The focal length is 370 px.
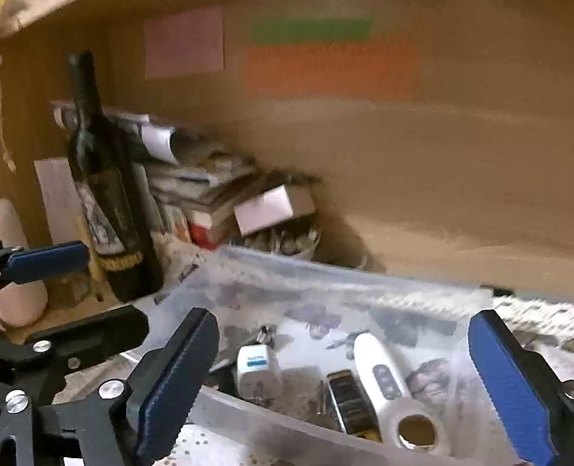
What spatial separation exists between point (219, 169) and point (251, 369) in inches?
9.28

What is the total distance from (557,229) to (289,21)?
0.387 metres

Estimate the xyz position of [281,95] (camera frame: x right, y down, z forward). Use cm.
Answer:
(-1.0, -16.3, 41.2)

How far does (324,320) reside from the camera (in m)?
0.361

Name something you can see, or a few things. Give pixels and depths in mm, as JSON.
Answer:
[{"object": "dark wine bottle", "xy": [108, 196], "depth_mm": 355}]

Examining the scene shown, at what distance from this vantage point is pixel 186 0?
355mm

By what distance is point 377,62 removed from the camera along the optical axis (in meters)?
0.345

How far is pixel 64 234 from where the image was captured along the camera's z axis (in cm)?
45.8

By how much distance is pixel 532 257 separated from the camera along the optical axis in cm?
35.7

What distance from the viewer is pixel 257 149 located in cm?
46.2

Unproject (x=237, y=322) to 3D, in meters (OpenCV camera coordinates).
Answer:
(-0.052, 0.092, 0.369)

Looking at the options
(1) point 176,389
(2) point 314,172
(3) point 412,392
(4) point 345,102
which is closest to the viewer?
(1) point 176,389

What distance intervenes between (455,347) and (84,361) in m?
0.307

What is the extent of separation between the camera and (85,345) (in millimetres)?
117

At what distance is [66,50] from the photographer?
16.17 inches

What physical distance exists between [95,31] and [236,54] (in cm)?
26.0

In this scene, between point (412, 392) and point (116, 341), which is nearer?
point (116, 341)

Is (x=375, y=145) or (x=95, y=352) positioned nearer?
(x=95, y=352)
